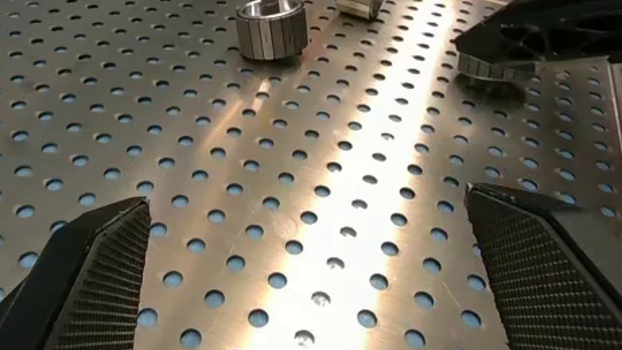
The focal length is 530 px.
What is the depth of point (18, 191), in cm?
19.8
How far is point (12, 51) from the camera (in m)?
0.269
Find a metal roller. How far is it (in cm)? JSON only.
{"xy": [271, 22], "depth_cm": 26.3}
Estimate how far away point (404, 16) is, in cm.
33.8
